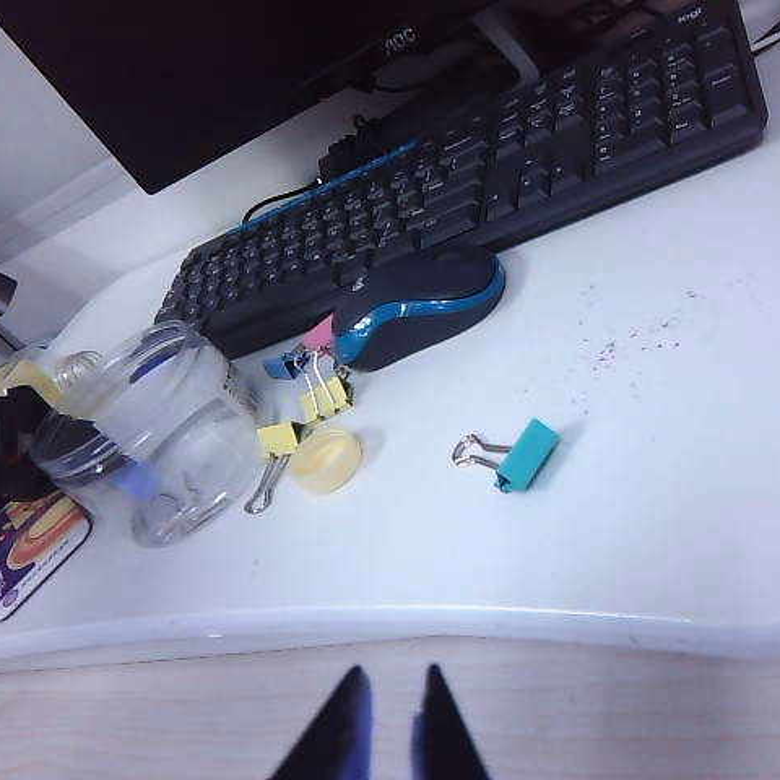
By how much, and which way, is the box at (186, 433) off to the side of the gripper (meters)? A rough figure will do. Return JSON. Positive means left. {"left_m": 0.13}
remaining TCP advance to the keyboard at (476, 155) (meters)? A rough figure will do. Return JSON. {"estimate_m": 0.39}
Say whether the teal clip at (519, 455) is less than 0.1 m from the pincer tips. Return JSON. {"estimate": false}
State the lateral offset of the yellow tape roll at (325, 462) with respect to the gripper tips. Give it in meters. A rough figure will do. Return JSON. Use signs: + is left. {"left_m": 0.06}
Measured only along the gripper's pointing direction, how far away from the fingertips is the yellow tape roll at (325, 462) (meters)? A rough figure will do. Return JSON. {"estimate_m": 0.20}
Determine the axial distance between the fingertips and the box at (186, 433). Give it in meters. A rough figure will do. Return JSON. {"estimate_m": 0.23}
